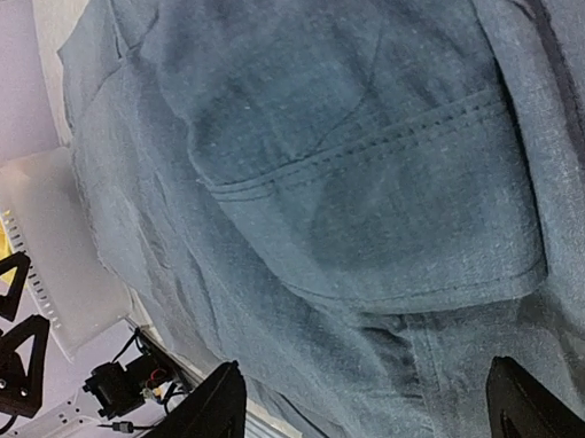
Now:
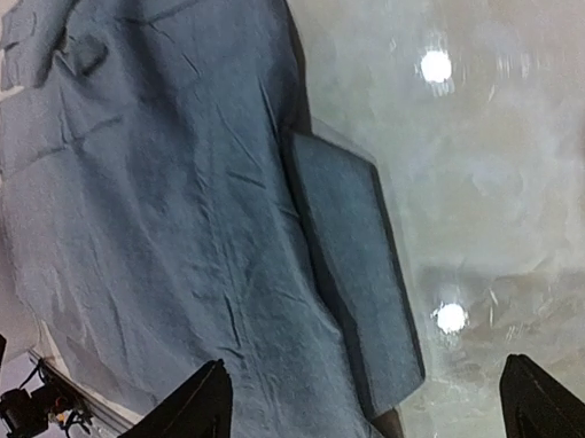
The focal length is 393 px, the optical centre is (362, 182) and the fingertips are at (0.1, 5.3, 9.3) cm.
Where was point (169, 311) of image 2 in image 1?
[254, 271]
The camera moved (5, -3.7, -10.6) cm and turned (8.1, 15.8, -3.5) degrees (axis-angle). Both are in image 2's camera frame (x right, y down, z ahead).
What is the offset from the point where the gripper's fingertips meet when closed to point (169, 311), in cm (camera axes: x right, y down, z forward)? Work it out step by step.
Match in image 1: (254, 271)
Lens distortion: too large to triangulate
Depth ~ 24.2 cm
Right of the camera ~ -13.5 cm
Down from the camera ~ 9.1 cm
Offset = (right, down, depth) - fingertips = (-13.5, 9.1, 24.2) - (0.1, 5.3, 9.3) = (-13.6, 3.8, 14.9) cm
Between the fingers? no
